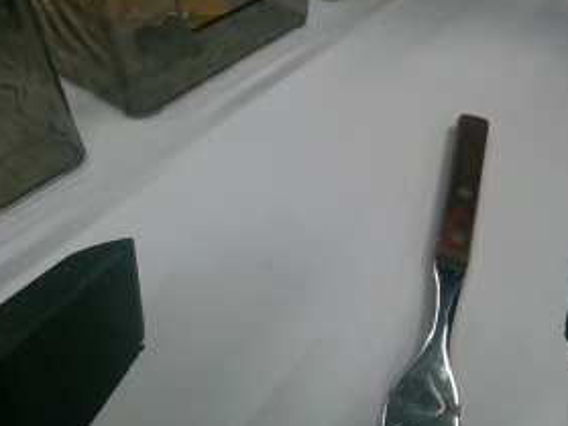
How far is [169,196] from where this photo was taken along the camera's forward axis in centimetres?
19.4

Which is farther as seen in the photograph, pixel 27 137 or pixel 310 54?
pixel 310 54

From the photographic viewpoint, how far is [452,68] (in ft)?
0.908

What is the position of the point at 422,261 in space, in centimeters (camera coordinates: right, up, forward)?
(5.6, -2.0, 17.6)

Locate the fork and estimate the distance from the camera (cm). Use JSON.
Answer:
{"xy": [438, 316], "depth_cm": 15.5}

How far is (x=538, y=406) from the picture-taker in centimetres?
13.8

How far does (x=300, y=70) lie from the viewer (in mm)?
265

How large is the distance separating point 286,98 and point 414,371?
0.160m

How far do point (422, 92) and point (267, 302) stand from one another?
165mm

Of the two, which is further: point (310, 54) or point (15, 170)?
point (310, 54)

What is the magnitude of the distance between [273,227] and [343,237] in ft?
0.095

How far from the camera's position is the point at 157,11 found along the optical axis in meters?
0.201

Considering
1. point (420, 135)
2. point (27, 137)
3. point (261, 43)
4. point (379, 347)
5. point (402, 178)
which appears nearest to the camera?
point (379, 347)

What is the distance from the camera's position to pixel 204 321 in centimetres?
15.6

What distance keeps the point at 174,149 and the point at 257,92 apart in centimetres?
6.2

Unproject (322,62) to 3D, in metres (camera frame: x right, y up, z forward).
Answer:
(0.024, 0.092, 0.273)

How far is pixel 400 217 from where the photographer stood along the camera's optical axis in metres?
0.191

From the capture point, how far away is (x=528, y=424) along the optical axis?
5.29 inches
